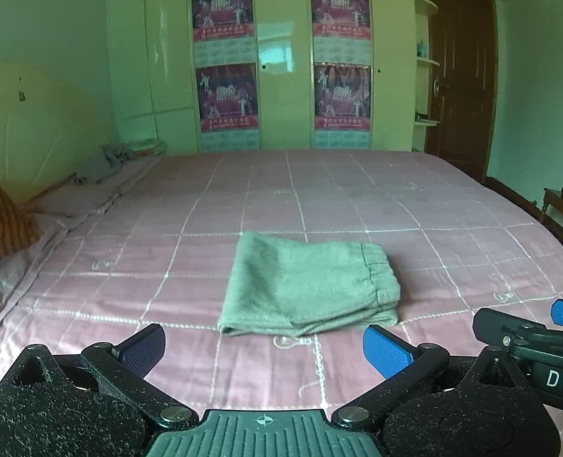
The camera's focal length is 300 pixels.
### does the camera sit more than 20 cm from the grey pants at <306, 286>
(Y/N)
Y

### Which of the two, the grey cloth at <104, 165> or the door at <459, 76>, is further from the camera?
The more distant is the door.

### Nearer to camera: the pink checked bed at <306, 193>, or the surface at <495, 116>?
The pink checked bed at <306, 193> is in front.

